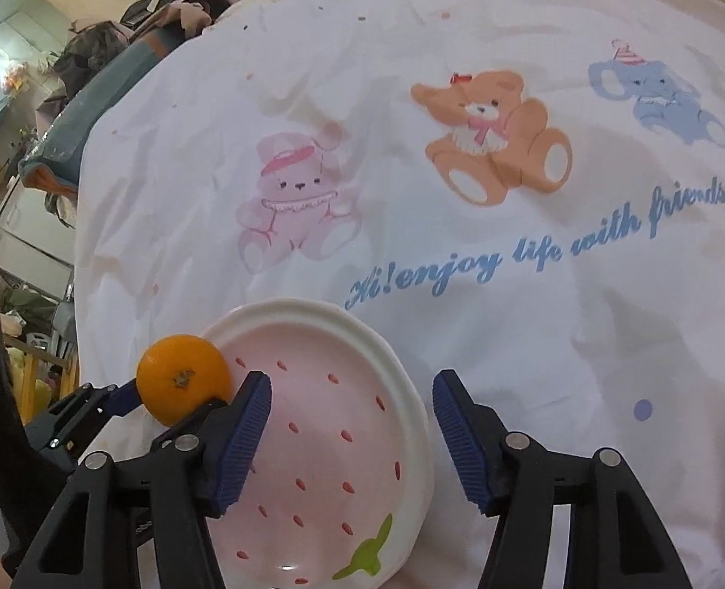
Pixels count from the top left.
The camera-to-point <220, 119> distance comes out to thirty-five centimetres.
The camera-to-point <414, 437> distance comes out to fifteen centimetres.
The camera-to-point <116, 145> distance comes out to thirty-six centimetres.
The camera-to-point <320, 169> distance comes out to twenty-six centimetres.
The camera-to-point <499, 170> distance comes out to nineteen centimetres.
